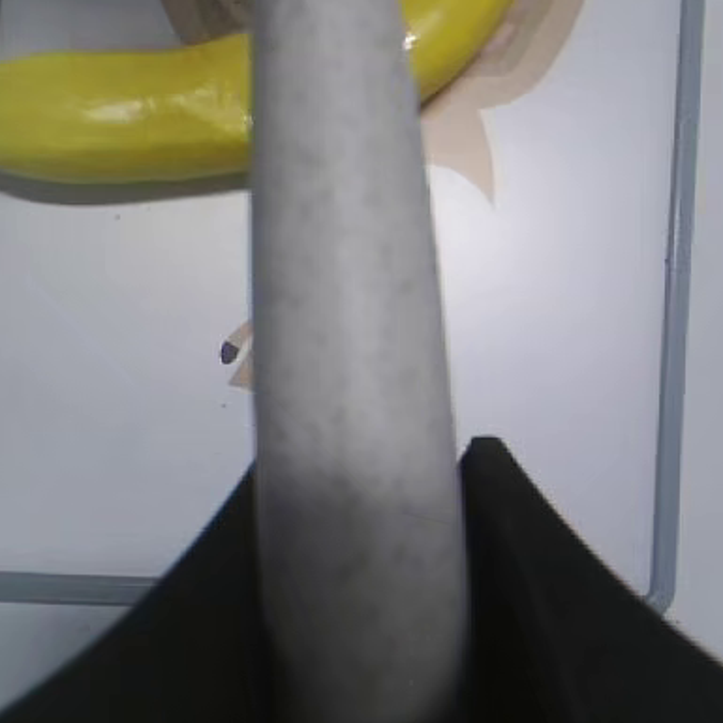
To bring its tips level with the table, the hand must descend 15.8 cm.
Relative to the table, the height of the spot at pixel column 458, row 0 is 3.2 cm.
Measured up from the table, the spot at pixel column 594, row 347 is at 0.0 cm.
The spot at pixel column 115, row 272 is 0.0 cm above the table.
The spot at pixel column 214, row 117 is 3.3 cm above the table.
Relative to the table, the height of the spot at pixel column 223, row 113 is 3.3 cm.
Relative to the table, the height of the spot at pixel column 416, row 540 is 19.6 cm.
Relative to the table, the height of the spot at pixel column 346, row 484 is 19.6 cm.
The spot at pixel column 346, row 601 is 19.8 cm above the table.
